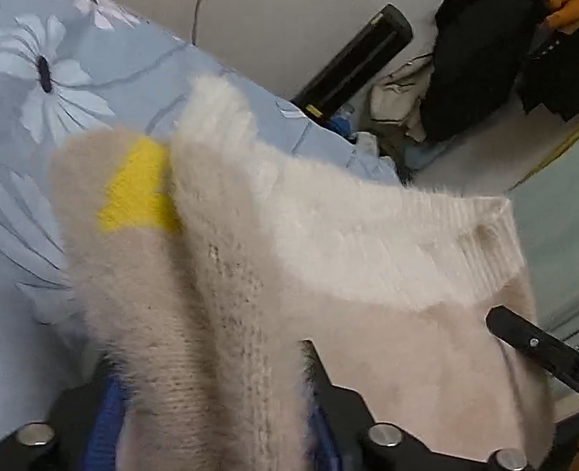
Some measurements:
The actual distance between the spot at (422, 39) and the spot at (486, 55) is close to 1.1 feet.
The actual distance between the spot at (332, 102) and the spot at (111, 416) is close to 5.0 feet.
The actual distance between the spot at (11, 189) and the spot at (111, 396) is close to 0.8 feet.
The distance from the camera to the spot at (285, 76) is 5.4 feet.
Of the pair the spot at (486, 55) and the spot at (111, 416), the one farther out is the spot at (486, 55).
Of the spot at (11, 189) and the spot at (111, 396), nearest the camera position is the spot at (111, 396).
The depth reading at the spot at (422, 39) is 5.1 feet.
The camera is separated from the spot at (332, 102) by 5.0 feet.
